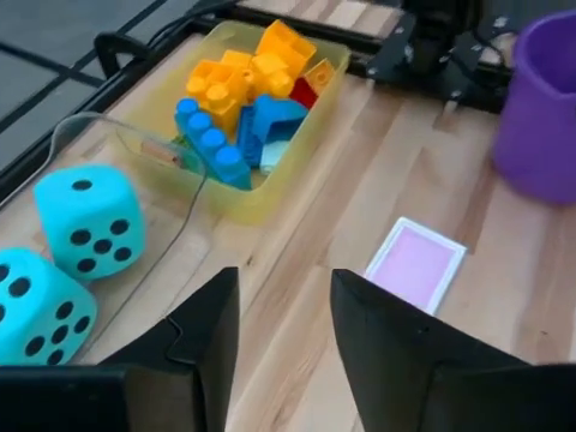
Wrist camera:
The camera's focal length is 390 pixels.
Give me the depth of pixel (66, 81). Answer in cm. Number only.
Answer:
191.0
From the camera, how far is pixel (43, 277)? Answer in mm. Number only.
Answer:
285
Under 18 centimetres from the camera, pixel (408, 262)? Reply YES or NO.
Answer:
NO.
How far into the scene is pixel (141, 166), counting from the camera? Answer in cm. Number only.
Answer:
39.7
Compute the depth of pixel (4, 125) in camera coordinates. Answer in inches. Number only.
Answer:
67.8
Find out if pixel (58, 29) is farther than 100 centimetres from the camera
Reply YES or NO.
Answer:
YES.
